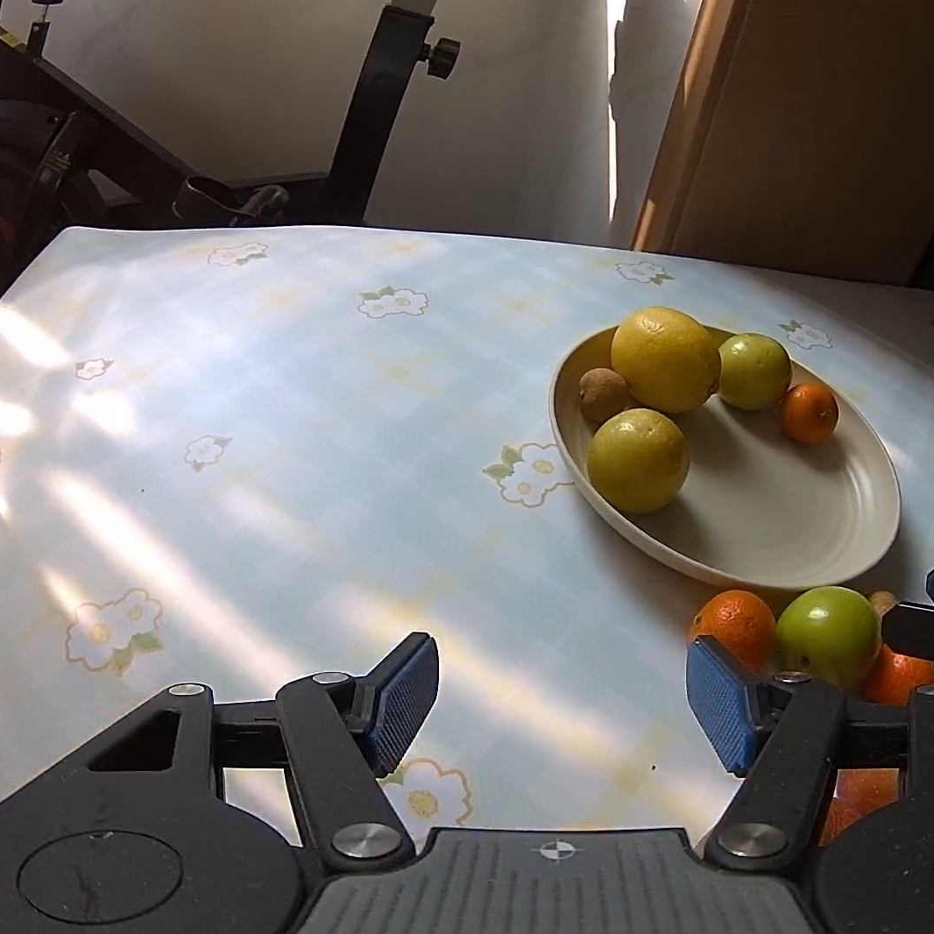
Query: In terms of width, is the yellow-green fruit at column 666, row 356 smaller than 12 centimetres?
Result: Yes
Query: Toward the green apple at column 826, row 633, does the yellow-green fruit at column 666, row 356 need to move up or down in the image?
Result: down
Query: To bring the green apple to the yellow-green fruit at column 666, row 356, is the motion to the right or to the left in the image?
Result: left
